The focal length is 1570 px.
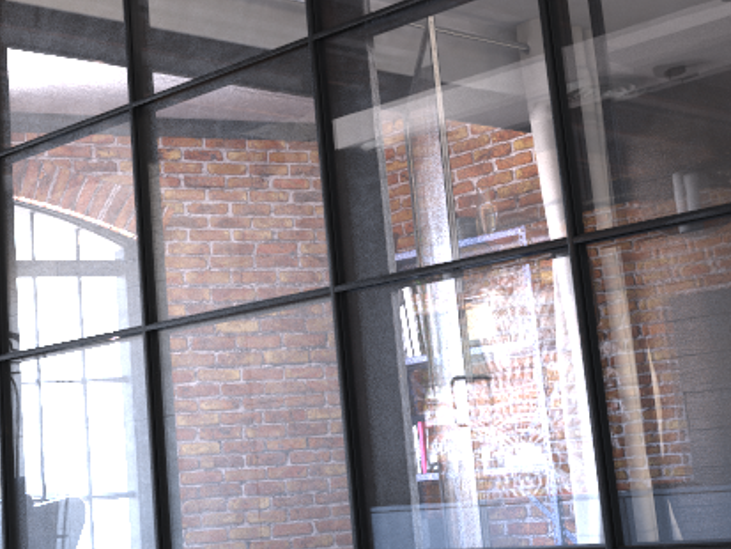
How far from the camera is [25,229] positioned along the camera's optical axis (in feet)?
9.25

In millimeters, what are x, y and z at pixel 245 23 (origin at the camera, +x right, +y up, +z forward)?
(-188, 392, 2433)

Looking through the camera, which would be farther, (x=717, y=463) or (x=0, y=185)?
(x=0, y=185)

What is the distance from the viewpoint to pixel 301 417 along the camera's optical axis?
2.31 meters

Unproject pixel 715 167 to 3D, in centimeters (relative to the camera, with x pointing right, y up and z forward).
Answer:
(40, 13, 186)

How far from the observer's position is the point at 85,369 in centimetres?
268

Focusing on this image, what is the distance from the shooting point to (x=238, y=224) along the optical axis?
2.42m

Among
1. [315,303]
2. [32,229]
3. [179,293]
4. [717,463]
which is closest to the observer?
[717,463]

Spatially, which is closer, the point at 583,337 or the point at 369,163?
the point at 583,337

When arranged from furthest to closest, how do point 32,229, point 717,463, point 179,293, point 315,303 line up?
point 32,229 → point 179,293 → point 315,303 → point 717,463

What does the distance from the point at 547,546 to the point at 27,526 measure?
3.68 feet

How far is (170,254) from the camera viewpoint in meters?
2.53

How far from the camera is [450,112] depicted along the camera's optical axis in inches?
84.2

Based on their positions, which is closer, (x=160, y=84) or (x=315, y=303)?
(x=315, y=303)

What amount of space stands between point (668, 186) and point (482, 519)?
19.7 inches

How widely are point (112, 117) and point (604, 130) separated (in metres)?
1.00

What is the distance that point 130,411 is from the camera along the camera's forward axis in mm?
2586

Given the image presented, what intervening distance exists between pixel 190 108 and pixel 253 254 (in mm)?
286

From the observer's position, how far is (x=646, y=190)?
1926 millimetres

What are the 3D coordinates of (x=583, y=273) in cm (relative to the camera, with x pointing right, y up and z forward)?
(27, 0, 198)

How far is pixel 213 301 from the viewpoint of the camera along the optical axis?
2457mm

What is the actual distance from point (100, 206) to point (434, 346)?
784 mm

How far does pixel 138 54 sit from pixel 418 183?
68 cm
